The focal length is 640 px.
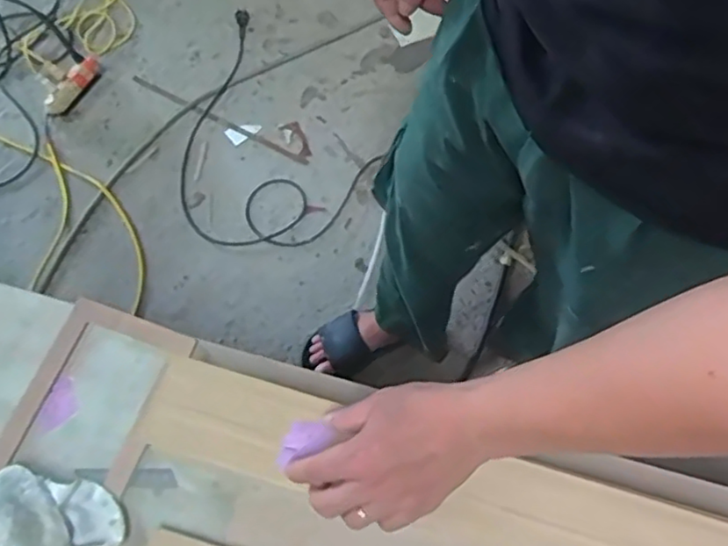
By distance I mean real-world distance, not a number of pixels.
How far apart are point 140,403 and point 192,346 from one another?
0.253 ft

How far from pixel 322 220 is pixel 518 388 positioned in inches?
40.36

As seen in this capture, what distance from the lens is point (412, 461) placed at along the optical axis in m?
0.46

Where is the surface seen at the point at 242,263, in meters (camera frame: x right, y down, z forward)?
(-0.259, -0.020, 1.365)

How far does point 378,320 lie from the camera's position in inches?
48.17

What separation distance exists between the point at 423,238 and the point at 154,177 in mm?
881

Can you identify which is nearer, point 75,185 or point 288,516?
point 288,516

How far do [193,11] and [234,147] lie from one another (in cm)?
41.1

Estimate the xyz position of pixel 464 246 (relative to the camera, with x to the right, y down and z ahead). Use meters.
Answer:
(0.124, -0.033, 0.782)

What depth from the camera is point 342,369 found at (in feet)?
4.05

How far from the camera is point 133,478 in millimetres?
633

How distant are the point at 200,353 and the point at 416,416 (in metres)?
0.30

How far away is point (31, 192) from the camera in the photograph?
143.1 centimetres

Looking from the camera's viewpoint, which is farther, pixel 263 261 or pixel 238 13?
pixel 238 13

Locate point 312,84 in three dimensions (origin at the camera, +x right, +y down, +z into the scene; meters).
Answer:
(-0.123, -0.450, 1.524)

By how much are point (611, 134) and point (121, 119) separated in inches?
52.21

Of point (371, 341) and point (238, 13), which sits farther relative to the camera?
point (238, 13)

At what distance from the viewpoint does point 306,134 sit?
1487mm

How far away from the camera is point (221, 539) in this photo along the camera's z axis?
62.5cm

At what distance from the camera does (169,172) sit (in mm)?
1446

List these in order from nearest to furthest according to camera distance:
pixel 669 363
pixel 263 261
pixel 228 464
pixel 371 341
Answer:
pixel 669 363, pixel 228 464, pixel 371 341, pixel 263 261

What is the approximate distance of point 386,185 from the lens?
2.644ft

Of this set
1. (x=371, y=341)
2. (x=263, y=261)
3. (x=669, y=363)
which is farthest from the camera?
(x=263, y=261)
